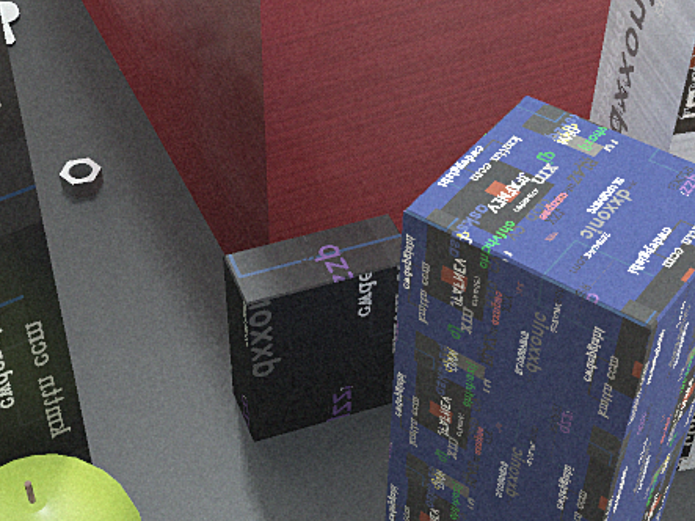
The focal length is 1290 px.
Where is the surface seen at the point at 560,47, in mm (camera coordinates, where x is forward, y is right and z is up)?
(552, 89, 89)

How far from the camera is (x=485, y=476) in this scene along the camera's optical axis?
410 mm

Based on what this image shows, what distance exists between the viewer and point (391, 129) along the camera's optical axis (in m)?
0.541

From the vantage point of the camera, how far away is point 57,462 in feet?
1.530

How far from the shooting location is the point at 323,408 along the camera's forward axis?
0.555 m

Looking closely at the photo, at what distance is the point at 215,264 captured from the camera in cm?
63.3

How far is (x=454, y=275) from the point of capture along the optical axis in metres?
0.363

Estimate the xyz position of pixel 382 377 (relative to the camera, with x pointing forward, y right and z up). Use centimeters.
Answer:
(55.6, 1.5, -5.0)

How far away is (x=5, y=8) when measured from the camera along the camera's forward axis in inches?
31.11

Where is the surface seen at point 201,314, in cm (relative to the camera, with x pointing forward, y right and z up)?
(60.8, -6.9, -2.6)

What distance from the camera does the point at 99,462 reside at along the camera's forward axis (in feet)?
1.787

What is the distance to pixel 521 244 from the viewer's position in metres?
0.351
